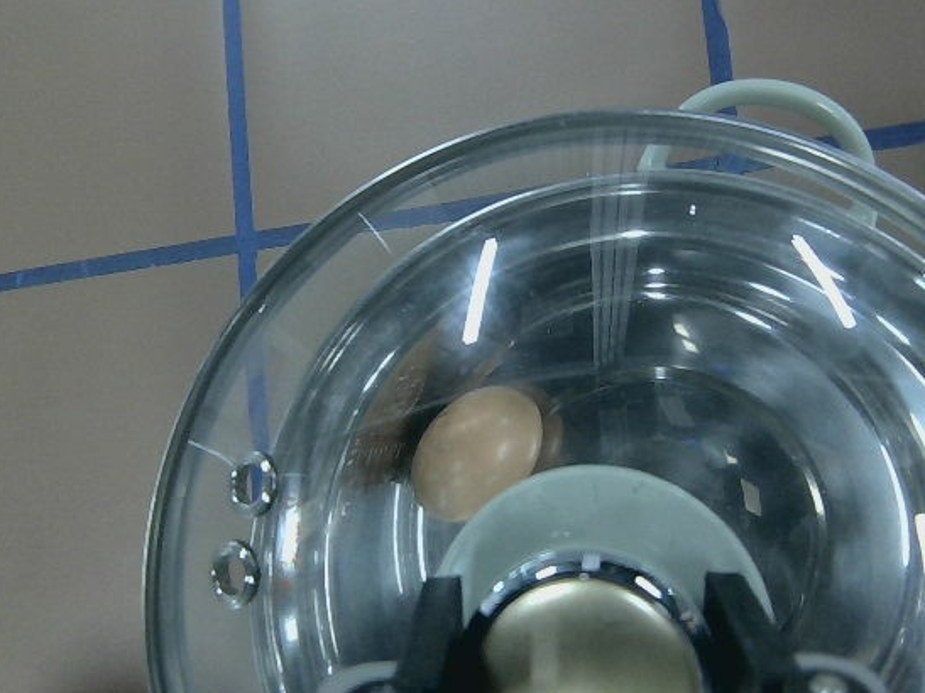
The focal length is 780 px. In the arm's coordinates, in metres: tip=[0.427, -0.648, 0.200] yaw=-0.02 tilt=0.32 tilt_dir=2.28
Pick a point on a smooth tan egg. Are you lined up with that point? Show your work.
Smooth tan egg: at (479, 448)
Where the gripper would land: (582, 623)
Error right in the image ≈ -0.051 m
Error up in the image ≈ 0.036 m
Image right, in the arm's axes = (cos(yaw), sin(yaw)) = (cos(-0.02), sin(-0.02)) = (1.000, -0.020)
Image up, in the arm's axes = (-sin(yaw), cos(yaw)) = (0.020, 1.000)
Move = error right × image right + error up × image up = -0.051 × (1.000, -0.020) + 0.036 × (0.020, 1.000) = (-0.050, 0.037) m
Target = tip + move = (0.427, -0.648) + (-0.050, 0.037) = (0.377, -0.611) m
Distance to move = √((-0.050)² + 0.037²) = 0.062 m
Lined up (within 0.02 m)? 0.062 ≥ 0.02, so no
